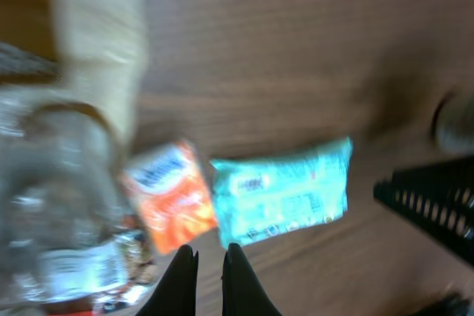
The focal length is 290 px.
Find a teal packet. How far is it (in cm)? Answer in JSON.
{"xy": [280, 193], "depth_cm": 24.4}
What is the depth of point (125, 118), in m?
0.18
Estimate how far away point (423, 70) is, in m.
0.28
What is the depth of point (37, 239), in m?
0.18
